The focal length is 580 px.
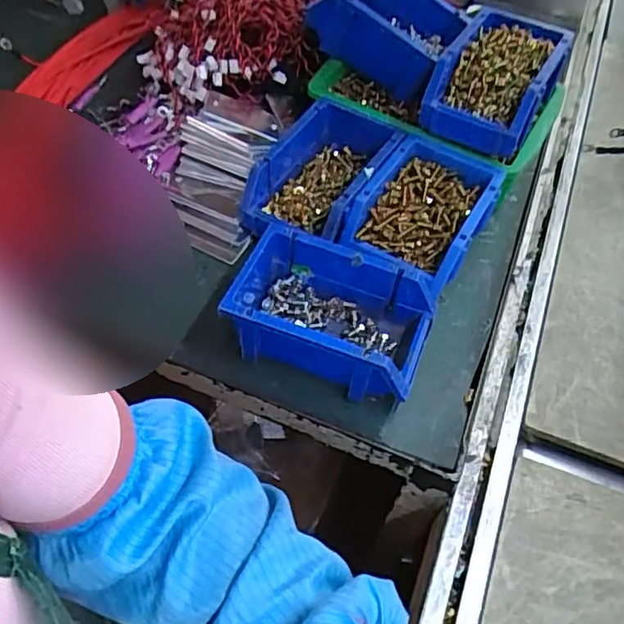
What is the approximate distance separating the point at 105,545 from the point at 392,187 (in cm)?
40.6

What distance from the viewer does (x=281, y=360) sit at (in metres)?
0.51

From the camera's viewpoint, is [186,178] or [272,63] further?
[272,63]

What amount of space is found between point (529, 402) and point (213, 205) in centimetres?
36.0

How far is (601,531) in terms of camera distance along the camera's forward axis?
1.504 ft

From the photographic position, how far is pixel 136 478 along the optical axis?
312 millimetres

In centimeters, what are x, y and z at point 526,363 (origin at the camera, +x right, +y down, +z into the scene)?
(20.7, 5.0, 55.4)

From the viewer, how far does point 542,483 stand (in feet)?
1.58

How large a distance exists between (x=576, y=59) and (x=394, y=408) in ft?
2.30

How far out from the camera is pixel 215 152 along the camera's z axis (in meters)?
0.60

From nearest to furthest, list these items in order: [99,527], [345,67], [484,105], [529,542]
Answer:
[99,527] → [529,542] → [484,105] → [345,67]

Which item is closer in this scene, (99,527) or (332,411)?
(99,527)

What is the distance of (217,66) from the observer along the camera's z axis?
25.79 inches

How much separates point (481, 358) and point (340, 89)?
1.194 ft

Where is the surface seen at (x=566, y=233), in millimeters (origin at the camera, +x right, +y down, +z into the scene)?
(292, -90, 659)

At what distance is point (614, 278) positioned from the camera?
2.032 ft

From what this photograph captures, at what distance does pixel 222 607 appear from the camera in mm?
300

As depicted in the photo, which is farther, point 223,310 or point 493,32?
point 493,32

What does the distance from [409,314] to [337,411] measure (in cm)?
10.8

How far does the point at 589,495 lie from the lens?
0.47 m

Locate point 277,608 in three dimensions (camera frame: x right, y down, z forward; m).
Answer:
(-0.018, 0.155, 0.303)

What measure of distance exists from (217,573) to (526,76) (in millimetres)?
542

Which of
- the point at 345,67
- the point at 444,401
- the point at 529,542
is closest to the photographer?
the point at 529,542
